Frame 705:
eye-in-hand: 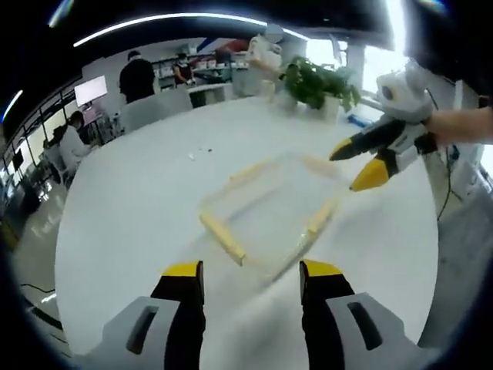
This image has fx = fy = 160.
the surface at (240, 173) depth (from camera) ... 31.7 cm
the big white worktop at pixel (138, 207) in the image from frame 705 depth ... 25.5 cm
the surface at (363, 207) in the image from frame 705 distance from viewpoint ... 24.1 cm
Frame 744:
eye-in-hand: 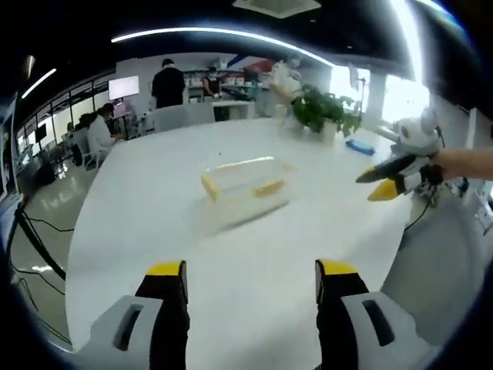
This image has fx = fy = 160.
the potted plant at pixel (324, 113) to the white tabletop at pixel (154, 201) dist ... 77.3 cm
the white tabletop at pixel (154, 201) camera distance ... 33.2 cm
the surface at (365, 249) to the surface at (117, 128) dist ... 411.3 cm
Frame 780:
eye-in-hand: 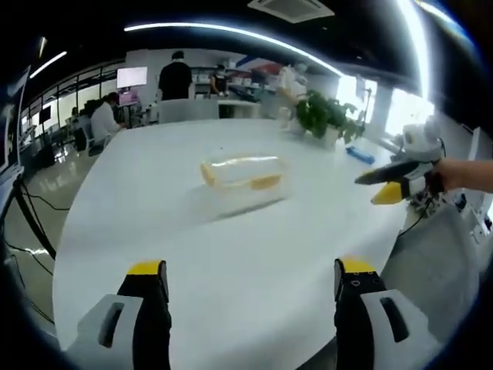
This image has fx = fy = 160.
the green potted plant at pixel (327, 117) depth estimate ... 68.0 cm
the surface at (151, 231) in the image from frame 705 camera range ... 21.6 cm
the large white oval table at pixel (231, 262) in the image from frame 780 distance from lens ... 21.2 cm
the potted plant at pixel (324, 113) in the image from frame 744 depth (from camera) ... 67.0 cm
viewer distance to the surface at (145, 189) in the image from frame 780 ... 32.3 cm
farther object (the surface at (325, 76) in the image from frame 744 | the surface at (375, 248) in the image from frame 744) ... The surface at (325, 76) in the image from frame 744
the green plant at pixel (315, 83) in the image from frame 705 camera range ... 53.2 cm
